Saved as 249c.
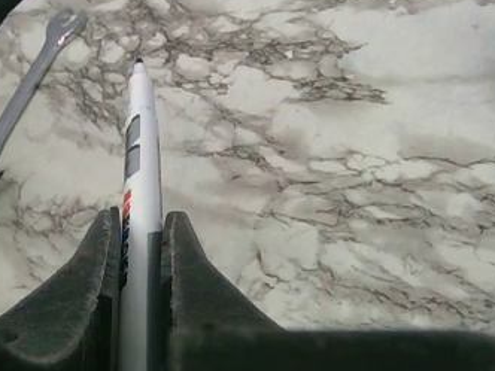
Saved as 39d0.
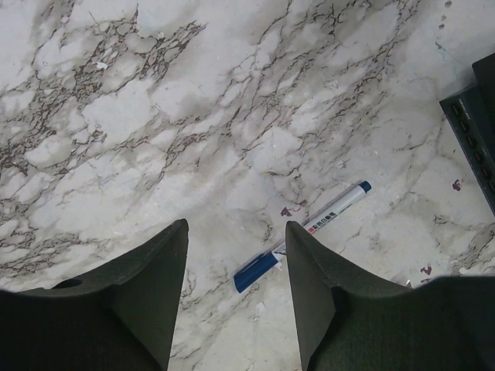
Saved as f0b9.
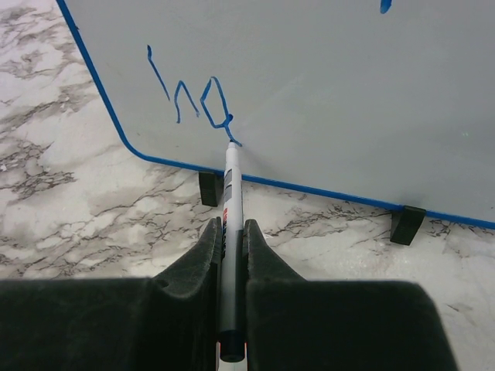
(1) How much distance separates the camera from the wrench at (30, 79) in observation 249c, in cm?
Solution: About 54.4 centimeters.
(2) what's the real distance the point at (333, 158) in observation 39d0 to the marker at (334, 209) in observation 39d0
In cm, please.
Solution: About 4.4 centimeters.
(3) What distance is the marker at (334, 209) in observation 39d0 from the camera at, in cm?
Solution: About 25.8 centimeters.
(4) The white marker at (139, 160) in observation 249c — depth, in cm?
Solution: About 15.6 centimeters.
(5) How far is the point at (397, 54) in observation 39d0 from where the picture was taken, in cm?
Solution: About 25.7 centimeters.
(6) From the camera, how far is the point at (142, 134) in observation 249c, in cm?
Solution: About 16.4 centimeters.
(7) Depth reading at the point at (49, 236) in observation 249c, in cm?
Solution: About 44.0 centimeters.
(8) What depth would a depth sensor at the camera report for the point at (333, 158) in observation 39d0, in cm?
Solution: About 25.9 centimeters.
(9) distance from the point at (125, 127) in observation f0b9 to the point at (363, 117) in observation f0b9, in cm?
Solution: About 17.4 centimeters.
